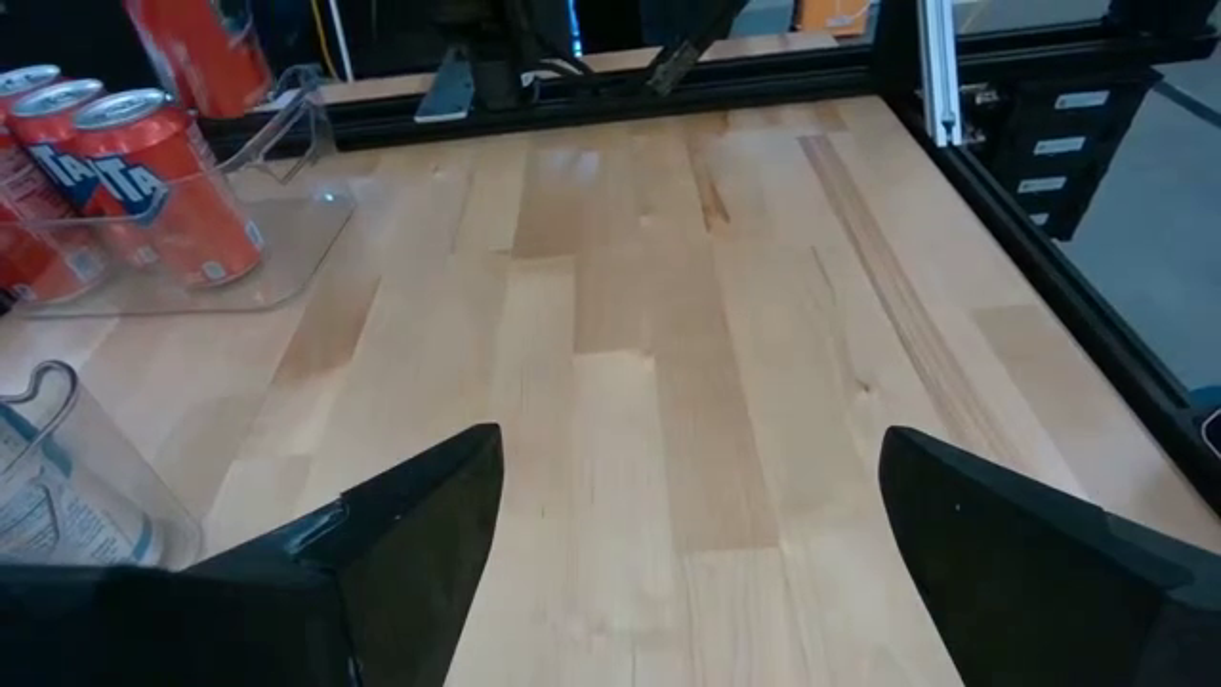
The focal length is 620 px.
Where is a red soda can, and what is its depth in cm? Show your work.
Location: (142, 145)
Edge pixels: (124, 214), (214, 161)
Apparent size = √((214 − 124)² + (214 − 161)²) = 104 px
Real size ≈ 6.8 cm
Distance = focal length × real size / apparent size = 620 × 6.8 / 104 = 40.5 cm
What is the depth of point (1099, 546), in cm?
6.3
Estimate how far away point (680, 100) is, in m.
0.581
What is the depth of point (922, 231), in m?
0.423
